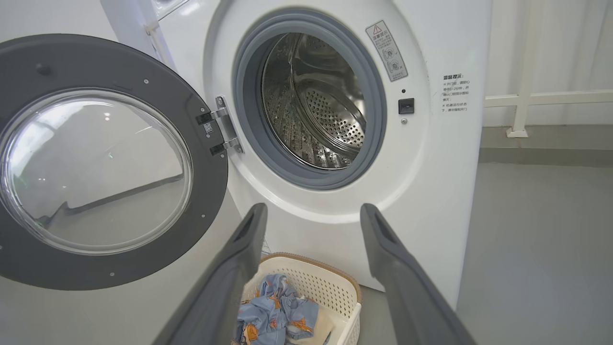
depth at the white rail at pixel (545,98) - 0.780 m
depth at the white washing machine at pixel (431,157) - 0.327 m
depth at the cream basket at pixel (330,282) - 0.509 m
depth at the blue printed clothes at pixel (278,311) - 0.461 m
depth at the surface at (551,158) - 0.804 m
